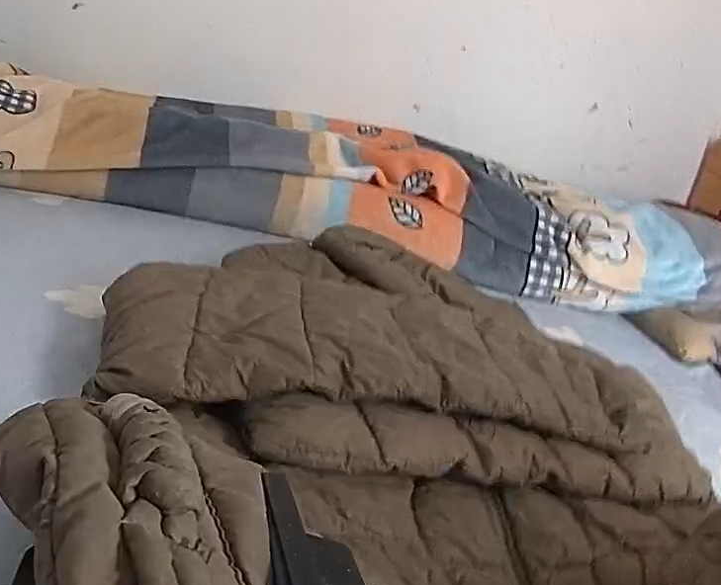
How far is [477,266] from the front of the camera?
873mm

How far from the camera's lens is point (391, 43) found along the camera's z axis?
1204mm

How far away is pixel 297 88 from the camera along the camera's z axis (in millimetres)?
1198

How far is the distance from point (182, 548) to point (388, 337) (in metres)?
0.311

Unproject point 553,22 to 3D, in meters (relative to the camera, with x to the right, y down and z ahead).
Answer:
(0.471, -0.601, 1.249)

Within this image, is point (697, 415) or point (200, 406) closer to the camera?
point (200, 406)

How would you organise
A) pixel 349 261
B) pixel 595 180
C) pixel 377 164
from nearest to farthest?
pixel 349 261 → pixel 377 164 → pixel 595 180

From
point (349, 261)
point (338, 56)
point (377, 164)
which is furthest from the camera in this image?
point (338, 56)

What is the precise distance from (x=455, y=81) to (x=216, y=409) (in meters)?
1.102

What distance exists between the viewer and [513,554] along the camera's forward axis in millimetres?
316

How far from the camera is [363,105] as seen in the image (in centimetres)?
124.0

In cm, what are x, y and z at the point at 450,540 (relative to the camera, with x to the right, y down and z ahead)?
(5.3, 12.6, 30.1)

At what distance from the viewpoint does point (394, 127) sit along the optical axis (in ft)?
4.167

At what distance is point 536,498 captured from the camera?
1.176 feet

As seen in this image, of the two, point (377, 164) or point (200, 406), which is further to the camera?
point (377, 164)

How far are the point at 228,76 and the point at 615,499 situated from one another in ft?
3.458

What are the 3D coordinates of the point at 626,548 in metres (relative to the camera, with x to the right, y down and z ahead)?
(0.180, 0.153, 0.340)

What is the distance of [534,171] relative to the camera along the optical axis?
1.375m

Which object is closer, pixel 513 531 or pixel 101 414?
pixel 101 414

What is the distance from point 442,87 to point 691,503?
1.030 m

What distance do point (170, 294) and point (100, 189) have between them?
41.0 centimetres

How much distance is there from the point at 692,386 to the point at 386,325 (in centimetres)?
65.1

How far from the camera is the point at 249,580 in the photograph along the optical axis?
0.083m
